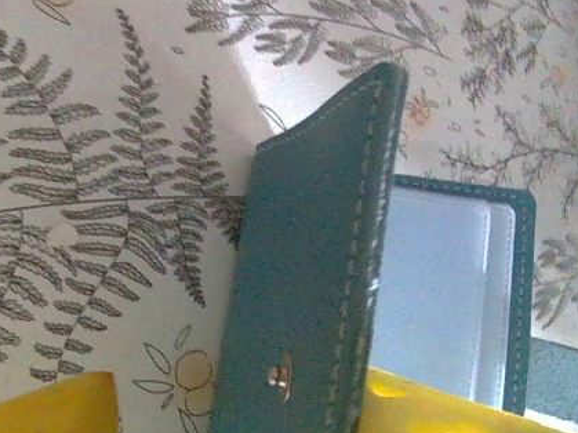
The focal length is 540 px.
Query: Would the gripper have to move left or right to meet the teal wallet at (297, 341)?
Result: Right.
